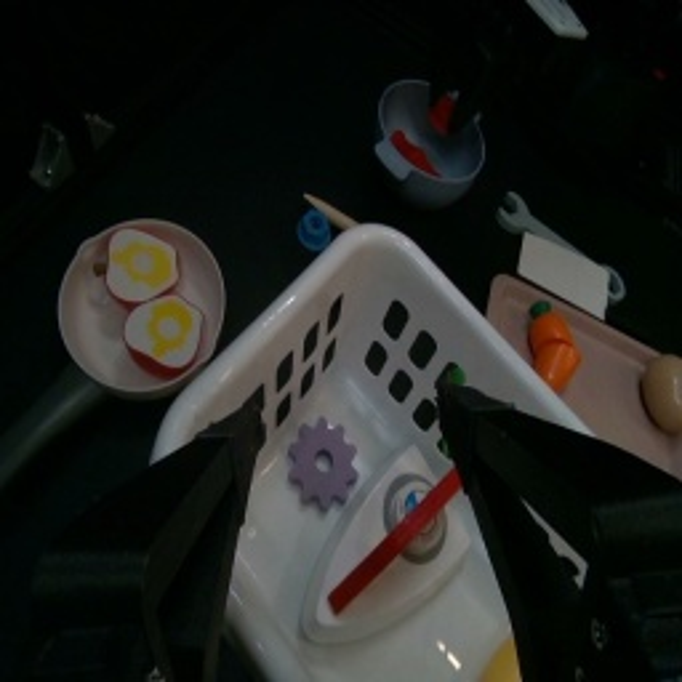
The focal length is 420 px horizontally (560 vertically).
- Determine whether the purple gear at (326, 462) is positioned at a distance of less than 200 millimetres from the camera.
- No.
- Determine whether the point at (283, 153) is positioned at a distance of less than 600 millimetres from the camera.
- Yes.
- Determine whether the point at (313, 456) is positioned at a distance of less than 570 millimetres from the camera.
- Yes.
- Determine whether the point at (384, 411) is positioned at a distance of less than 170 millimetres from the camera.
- No.
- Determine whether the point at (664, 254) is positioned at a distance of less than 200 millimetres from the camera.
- No.
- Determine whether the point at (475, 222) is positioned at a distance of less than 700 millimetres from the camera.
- Yes.
